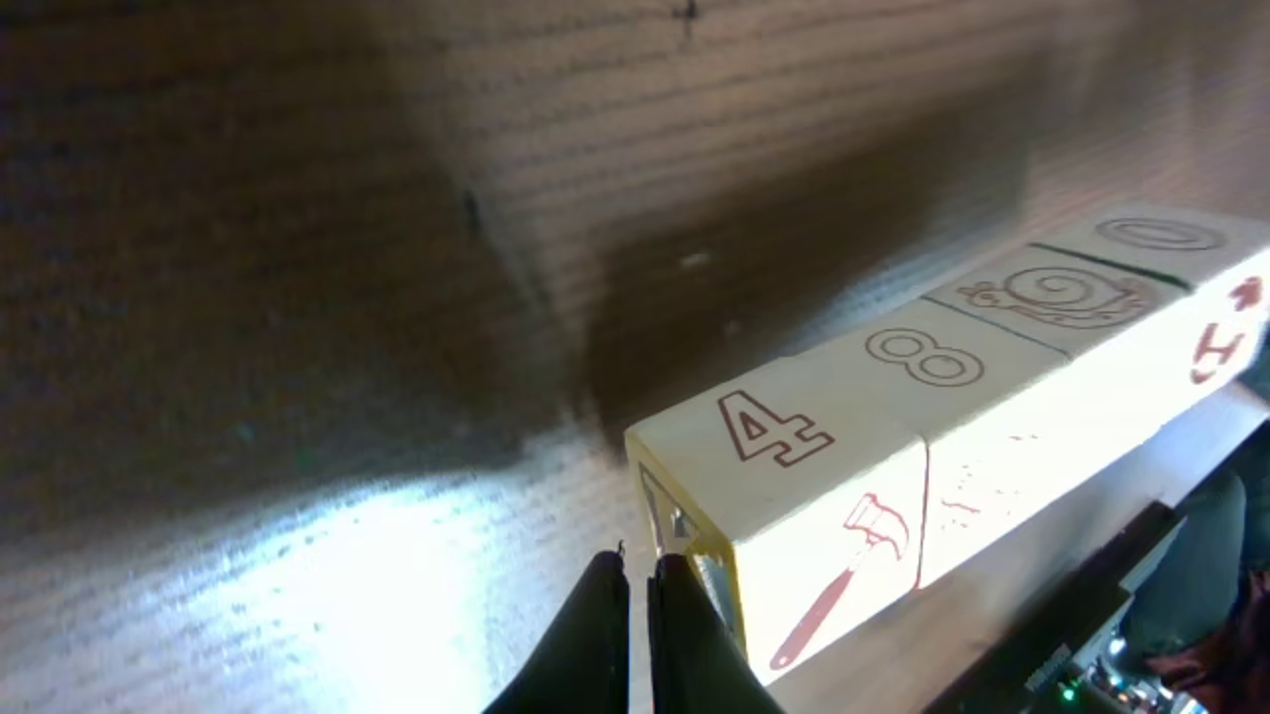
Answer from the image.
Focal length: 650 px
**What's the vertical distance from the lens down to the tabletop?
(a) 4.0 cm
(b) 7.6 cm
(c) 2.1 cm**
b

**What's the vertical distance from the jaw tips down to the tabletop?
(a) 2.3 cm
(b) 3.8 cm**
a

